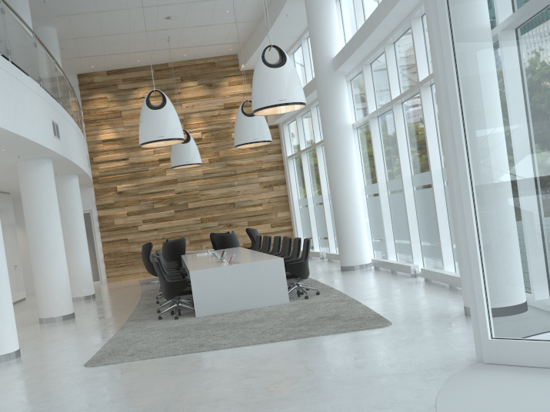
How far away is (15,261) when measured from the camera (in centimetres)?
1862

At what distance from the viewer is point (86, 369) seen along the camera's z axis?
24.7 ft

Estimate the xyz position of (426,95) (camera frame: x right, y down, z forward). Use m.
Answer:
(2.39, -1.74, 11.05)

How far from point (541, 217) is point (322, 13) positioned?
34.6 ft

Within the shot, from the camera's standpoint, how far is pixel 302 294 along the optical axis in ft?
38.2

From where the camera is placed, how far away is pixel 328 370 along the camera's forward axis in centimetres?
608

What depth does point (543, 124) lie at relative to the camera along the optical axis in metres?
5.17

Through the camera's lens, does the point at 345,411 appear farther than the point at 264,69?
No

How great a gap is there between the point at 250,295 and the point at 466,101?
5899 mm

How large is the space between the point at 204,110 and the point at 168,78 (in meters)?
1.50

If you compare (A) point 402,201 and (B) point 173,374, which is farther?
(A) point 402,201

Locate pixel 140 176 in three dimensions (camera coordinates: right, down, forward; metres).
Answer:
(-4.30, -0.94, 21.62)

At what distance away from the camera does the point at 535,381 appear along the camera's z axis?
4.95 metres

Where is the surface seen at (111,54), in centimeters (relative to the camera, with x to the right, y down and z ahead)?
(-474, -440, 1975)

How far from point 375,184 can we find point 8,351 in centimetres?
870

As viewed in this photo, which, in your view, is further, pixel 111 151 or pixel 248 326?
pixel 111 151

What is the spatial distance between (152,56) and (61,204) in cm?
652

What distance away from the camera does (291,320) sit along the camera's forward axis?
904 centimetres

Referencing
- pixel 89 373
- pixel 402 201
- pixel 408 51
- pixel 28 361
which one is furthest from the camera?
pixel 402 201

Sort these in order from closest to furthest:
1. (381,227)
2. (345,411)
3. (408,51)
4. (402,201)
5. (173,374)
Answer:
1. (345,411)
2. (173,374)
3. (408,51)
4. (402,201)
5. (381,227)

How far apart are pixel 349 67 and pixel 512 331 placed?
997cm

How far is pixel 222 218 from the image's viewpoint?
21.9 meters

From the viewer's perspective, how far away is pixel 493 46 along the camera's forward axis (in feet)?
17.7
